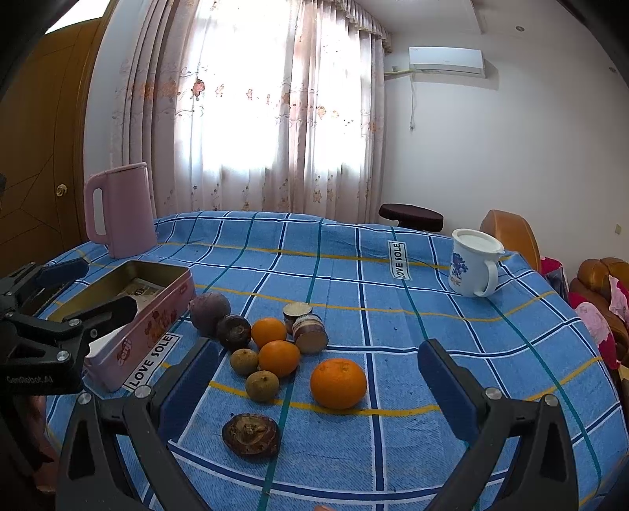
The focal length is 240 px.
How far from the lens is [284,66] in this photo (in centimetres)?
110.6

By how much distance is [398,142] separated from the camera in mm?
2226

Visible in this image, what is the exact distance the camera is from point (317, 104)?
1475 mm

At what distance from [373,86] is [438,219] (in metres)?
1.476

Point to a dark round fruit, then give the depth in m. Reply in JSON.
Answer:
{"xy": [233, 333], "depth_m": 0.232}

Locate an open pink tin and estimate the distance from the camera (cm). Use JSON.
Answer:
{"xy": [152, 328], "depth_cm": 22.1}

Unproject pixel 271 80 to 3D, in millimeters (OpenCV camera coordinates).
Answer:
(-277, -1168, 1122)

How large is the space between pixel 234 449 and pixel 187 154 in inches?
49.52

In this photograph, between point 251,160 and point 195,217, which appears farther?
point 251,160

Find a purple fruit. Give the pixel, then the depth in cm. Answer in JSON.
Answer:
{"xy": [210, 314], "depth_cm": 23.8}

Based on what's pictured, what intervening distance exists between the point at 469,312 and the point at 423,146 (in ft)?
7.838

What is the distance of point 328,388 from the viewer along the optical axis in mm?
173

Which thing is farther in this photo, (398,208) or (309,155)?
(398,208)

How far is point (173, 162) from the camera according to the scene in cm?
92.6

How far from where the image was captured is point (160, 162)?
2.922 feet

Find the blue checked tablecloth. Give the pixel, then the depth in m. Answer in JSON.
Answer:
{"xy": [432, 322], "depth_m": 0.288}

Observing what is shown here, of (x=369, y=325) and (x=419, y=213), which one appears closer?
(x=369, y=325)

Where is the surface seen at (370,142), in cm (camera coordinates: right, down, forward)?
(53.0, -125.8, 209.9)

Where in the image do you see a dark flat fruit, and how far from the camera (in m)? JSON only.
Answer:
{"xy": [252, 435], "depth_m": 0.133}

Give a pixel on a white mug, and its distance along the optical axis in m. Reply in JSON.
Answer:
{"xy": [474, 262], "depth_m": 0.327}

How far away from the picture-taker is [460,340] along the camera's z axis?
0.254 m

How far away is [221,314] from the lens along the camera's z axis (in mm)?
245

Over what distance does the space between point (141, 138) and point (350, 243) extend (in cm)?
104.4
